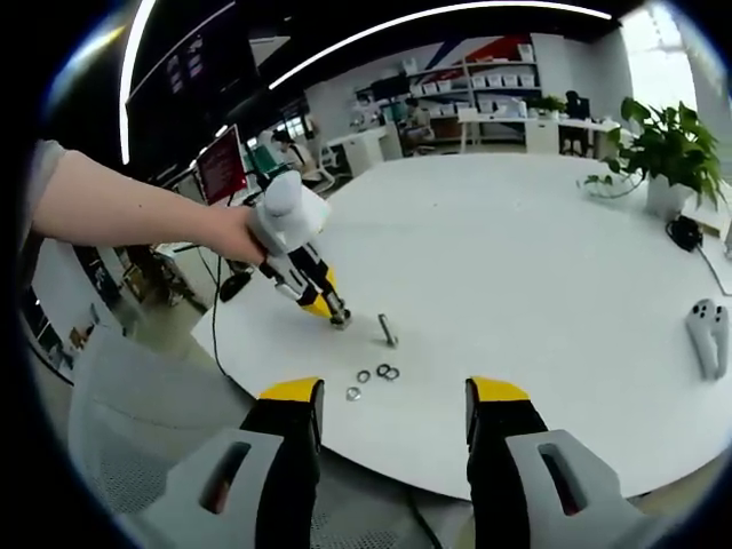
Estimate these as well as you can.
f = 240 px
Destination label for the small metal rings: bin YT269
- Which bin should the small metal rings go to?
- The small metal rings should go to bin YT269.
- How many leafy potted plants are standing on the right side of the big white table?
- There is one leafy potted plant on the right side of the table.
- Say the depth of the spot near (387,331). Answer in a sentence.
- The distance from the camera to the spot near (387,331) is 30.1 cm.
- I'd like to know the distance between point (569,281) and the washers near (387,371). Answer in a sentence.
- The direct distance between point (569,281) and the washers near (387,371) works out to 31.0 cm.
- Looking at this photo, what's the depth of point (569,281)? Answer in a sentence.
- In camera coordinates, point (569,281) has a depth of 30.3 cm.
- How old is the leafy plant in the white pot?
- I can't tell the plant's age from the photo.
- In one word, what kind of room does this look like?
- Office
